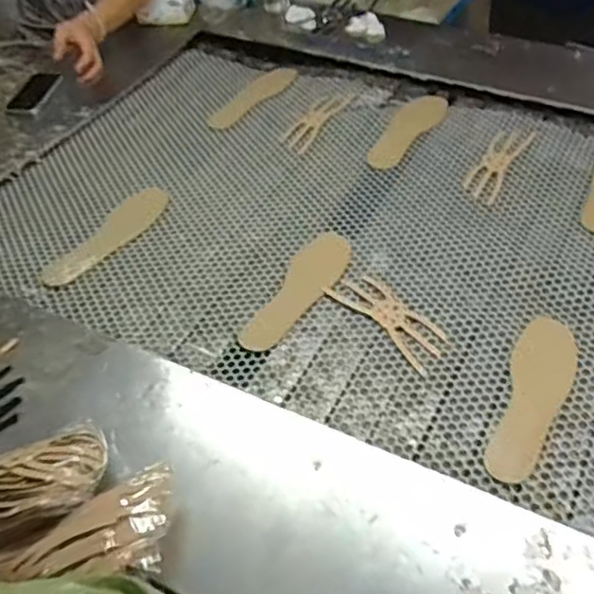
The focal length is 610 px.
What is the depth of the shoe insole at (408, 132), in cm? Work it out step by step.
Opposite edges: (370, 167), (442, 97)
Real span ≈ 20.5 cm
Apparent span = √((442 - 370)² + (167 - 97)²) = 100 px
Distance from the camera = focal length · real span / apparent span = 610 · 20.5 / 100 = 125.0 cm
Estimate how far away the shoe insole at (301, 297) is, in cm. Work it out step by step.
Opposite edges: (345, 238), (240, 345)
Real span ≈ 24.0 cm
Apparent span = √((345 - 240)² + (345 - 238)²) = 150 px
Distance from the camera = focal length · real span / apparent span = 610 · 24.0 / 150 = 97.6 cm
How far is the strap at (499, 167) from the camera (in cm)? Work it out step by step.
Opposite edges: (533, 130), (486, 205)
Real span ≈ 16.8 cm
Apparent span = √((533 - 486)² + (205 - 130)²) = 89 px
Distance from the camera = focal length · real span / apparent span = 610 · 16.8 / 89 = 115.1 cm
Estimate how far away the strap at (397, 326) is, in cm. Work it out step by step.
Opposite edges: (344, 278), (440, 358)
Real span ≈ 19.2 cm
Apparent span = √((440 - 344)² + (358 - 278)²) = 125 px
Distance from the camera = focal length · real span / apparent span = 610 · 19.2 / 125 = 93.7 cm
